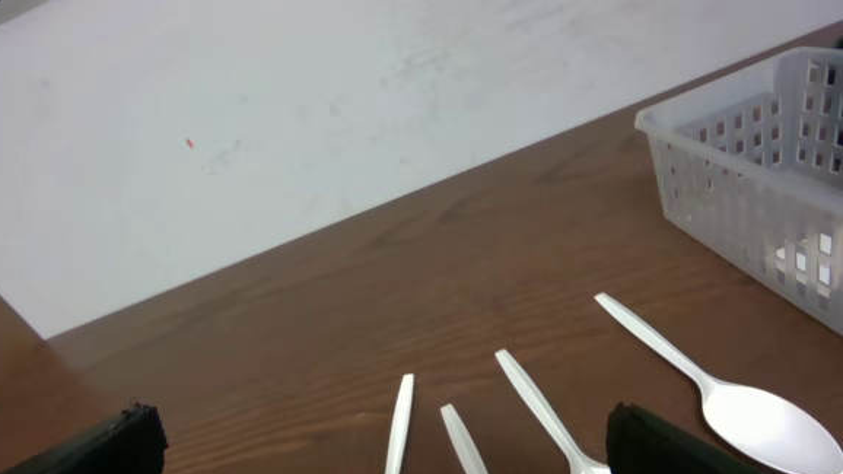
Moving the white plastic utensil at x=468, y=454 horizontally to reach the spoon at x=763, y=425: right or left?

right

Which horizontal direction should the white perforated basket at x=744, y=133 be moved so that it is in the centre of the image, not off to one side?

left

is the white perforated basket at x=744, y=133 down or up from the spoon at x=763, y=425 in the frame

up

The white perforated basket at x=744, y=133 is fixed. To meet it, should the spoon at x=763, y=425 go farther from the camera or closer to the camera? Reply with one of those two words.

farther

